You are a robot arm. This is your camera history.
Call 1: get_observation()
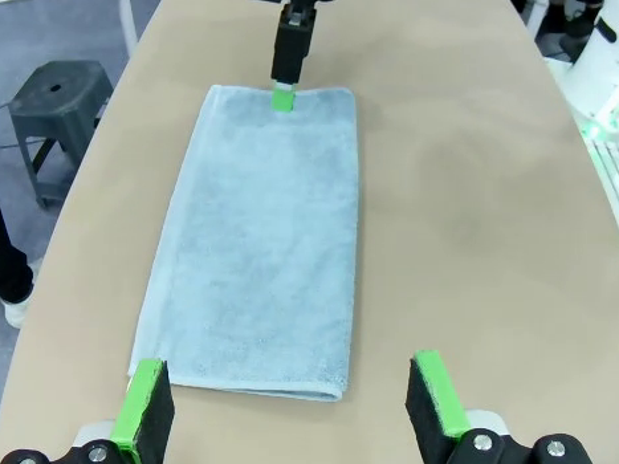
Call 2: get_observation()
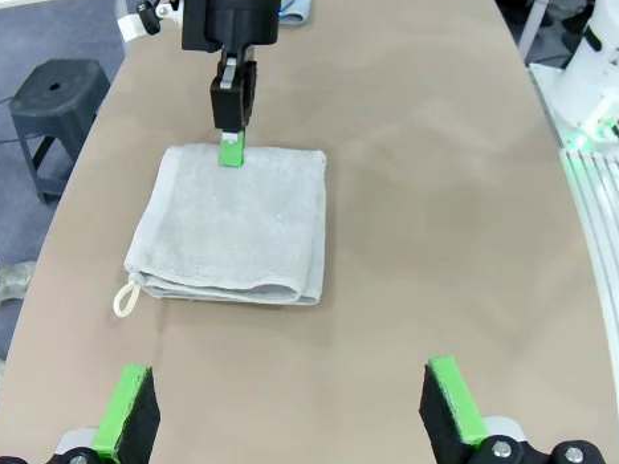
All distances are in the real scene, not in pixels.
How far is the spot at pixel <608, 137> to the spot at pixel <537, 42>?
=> The distance is about 1.713 m.
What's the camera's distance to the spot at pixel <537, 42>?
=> That's 2.142 m.
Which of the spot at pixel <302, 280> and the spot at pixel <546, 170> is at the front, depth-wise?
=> The spot at pixel <302, 280> sits closer.
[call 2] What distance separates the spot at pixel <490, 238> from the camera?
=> The camera is 0.491 m from the spot at pixel <490, 238>.
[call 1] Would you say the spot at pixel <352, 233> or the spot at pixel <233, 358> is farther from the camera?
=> Looks like the spot at pixel <352, 233>.
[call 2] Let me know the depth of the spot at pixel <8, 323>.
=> 1.297 m from the camera.
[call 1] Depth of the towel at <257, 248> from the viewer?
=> 0.424 m or so.
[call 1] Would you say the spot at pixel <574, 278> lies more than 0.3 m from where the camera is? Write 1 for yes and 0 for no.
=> 1
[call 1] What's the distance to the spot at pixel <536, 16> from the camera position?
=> The spot at pixel <536, 16> sits about 1.773 m away.
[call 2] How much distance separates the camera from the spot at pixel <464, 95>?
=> It's roughly 0.619 m from the lens.
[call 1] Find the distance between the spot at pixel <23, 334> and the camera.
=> Estimated at 0.361 m.
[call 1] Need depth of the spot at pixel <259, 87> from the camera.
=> I'd say 0.559 m.
